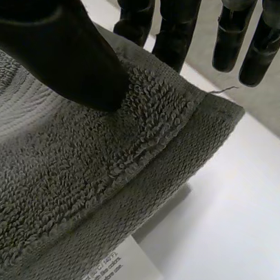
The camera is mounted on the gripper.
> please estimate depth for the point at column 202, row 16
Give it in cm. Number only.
58.8
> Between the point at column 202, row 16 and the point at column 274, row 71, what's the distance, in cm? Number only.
19.3
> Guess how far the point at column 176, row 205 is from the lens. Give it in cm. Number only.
31.9
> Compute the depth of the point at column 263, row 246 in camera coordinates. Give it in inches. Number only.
12.9
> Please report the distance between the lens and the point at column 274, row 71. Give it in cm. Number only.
53.7
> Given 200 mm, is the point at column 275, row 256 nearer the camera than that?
No
